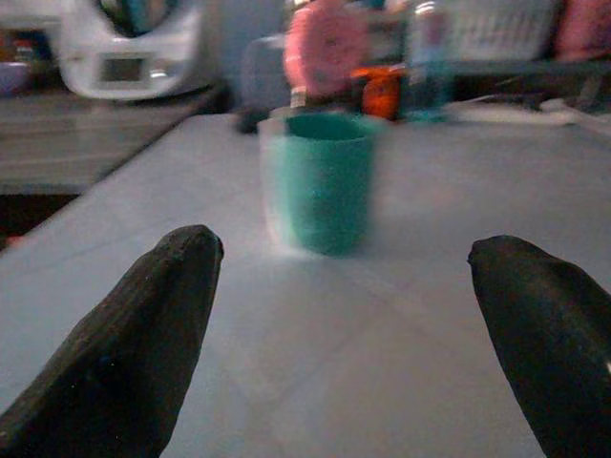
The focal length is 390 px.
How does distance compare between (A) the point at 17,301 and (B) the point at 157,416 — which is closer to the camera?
(B) the point at 157,416

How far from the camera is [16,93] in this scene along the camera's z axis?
3.038 feet

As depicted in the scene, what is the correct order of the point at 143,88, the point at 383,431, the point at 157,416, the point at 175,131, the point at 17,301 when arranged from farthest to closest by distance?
1. the point at 143,88
2. the point at 175,131
3. the point at 17,301
4. the point at 383,431
5. the point at 157,416

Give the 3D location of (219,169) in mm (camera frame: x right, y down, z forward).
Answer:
(-105, -66, 469)

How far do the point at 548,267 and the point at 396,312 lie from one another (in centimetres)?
17.1

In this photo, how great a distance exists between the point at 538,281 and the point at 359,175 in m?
0.18

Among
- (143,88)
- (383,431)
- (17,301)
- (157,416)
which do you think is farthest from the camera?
(143,88)

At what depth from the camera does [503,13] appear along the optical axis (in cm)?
64.1

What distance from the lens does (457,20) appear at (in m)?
0.58

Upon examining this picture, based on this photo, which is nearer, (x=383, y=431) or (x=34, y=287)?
(x=383, y=431)

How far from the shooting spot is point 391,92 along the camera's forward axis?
615 millimetres

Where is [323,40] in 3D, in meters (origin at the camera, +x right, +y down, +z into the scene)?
(0.029, -0.298, 0.627)

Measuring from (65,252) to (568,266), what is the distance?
0.34 metres

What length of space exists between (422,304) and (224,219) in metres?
0.19

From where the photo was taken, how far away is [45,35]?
984 mm

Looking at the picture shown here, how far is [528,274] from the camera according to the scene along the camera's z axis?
3.04 inches

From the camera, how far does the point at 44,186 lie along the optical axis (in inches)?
17.87

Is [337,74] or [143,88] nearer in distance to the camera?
[337,74]

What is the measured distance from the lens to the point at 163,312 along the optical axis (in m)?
0.07

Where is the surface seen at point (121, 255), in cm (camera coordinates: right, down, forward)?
(-14.4, 2.5, 30.3)

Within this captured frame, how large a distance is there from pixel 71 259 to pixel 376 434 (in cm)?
25.8

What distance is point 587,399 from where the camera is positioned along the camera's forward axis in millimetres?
61
